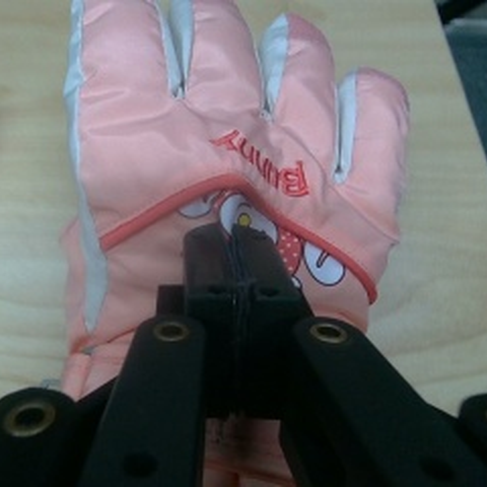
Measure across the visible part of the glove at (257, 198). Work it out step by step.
True span ≈ 9.5 cm
Edges: (80, 198), (398, 198)
Span in pixels = 398 - 80 = 318 px
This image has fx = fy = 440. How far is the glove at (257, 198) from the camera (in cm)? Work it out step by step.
Depth = focal length · true span / span in pixels = 440 · 9.5 / 318 = 13.1 cm
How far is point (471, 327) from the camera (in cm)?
15.8
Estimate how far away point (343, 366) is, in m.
0.064
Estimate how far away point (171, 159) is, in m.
0.116
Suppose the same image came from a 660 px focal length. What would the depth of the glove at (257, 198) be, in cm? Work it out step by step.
Depth = focal length · true span / span in pixels = 660 · 9.5 / 318 = 19.7 cm
